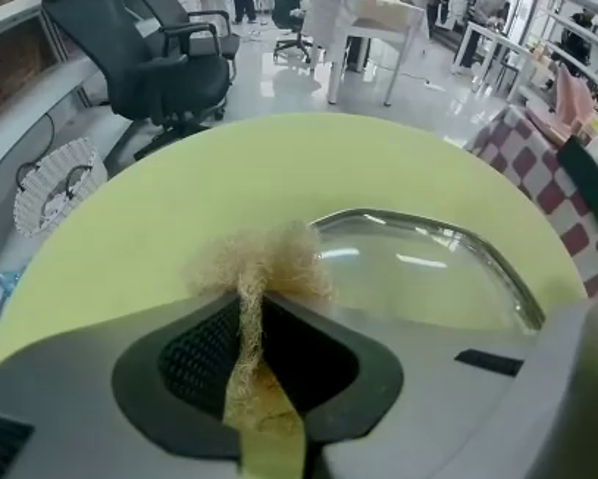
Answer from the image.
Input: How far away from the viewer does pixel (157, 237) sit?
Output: about 157mm
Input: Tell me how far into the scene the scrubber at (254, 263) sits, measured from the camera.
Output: about 117mm
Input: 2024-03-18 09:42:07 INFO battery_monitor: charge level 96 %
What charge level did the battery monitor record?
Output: 96 %
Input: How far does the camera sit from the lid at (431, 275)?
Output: about 175mm
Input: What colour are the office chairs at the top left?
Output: Black
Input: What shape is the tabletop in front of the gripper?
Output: It looks round, with a curved edge.
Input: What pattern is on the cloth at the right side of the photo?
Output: It has a checkered pattern of dark reddish and pale squares.
